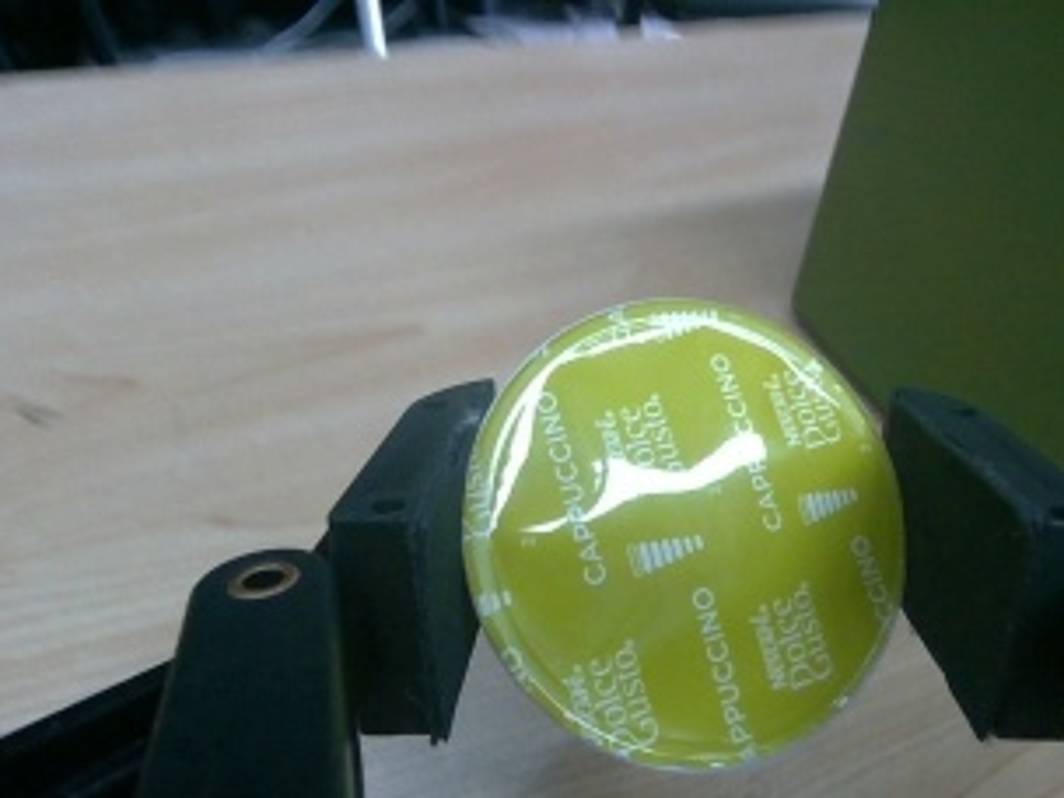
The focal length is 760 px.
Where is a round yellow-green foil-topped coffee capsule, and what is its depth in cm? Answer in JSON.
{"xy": [684, 512], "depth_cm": 8.8}
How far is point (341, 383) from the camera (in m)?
0.197
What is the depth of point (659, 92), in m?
0.332
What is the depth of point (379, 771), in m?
0.132
